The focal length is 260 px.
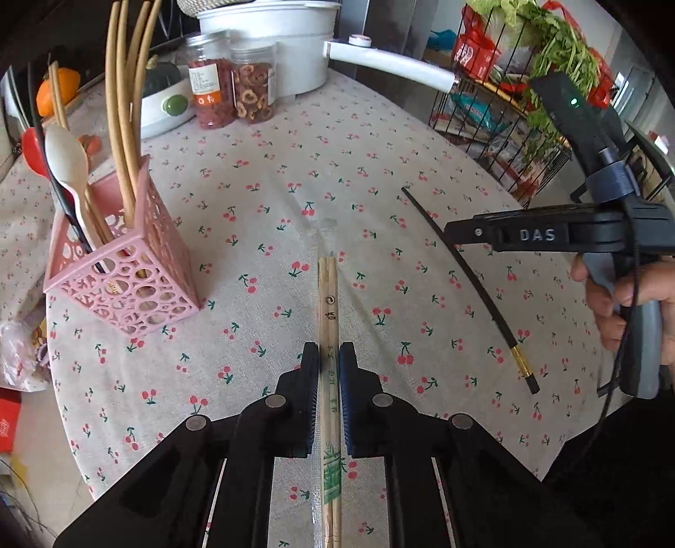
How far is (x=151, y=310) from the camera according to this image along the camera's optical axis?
14.9cm

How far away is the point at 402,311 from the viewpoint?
0.197 m

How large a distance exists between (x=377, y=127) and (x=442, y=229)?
197mm

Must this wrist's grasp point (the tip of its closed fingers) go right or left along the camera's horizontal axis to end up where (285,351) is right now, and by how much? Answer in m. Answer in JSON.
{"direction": "left", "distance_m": 0.031}

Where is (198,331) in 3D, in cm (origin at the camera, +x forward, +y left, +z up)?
(17.4, 9.8, -3.5)

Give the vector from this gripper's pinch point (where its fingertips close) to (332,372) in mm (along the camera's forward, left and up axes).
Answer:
(-9, -2, -8)

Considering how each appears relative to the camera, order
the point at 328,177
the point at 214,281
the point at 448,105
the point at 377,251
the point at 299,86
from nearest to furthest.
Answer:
the point at 214,281 → the point at 377,251 → the point at 328,177 → the point at 299,86 → the point at 448,105

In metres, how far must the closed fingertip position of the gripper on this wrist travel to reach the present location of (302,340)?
0.053

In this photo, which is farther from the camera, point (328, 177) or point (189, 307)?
point (328, 177)

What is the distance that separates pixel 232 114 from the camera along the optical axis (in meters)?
0.290

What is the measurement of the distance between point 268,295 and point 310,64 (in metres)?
0.361

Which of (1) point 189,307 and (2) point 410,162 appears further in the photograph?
(2) point 410,162

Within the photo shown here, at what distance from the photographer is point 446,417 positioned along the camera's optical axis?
159 millimetres

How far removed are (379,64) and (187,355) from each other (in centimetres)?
44.1

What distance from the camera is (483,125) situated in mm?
367

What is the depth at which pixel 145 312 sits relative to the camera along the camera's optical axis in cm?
14.6

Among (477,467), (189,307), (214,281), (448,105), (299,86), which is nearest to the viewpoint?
(477,467)

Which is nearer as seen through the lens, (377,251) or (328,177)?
(377,251)

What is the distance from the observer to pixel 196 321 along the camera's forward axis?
0.177 metres

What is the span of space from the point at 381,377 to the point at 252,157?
26.5 cm

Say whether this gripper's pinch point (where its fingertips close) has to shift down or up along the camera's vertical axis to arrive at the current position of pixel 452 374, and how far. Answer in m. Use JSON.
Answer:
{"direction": "down", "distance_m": 0.035}

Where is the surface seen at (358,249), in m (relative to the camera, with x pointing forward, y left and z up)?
(0.220, -0.024, 0.030)

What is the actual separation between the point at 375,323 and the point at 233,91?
13.30 inches

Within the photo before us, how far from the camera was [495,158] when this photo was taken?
0.396 meters

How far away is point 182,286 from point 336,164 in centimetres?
21.1

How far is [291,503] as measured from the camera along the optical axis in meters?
0.124

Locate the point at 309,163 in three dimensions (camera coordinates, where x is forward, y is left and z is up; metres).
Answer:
(0.268, 0.023, 0.136)
